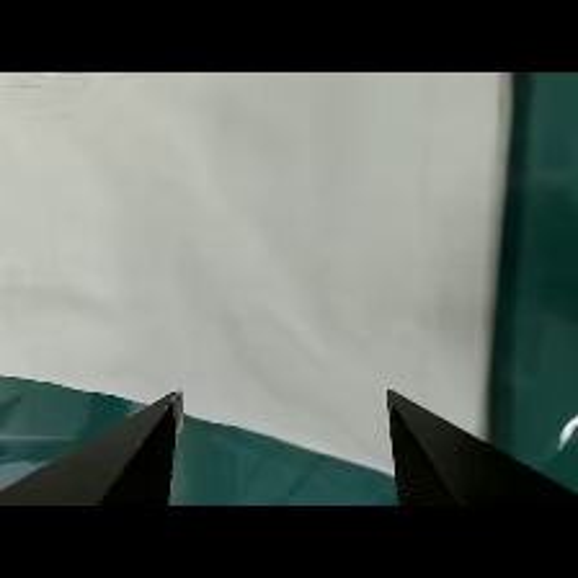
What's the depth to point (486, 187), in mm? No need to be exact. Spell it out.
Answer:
One hundred ninety-five millimetres
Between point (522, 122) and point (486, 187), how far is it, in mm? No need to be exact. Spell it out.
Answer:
Twenty-two millimetres
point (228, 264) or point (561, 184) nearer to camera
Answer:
Point (561, 184)
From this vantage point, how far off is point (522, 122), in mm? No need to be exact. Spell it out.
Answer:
One hundred eighty-four millimetres
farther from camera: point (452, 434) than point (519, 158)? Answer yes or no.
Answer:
No
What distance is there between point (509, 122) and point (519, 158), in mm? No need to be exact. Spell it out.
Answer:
Twelve millimetres
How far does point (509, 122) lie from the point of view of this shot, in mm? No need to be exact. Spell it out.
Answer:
One hundred eighty-six millimetres
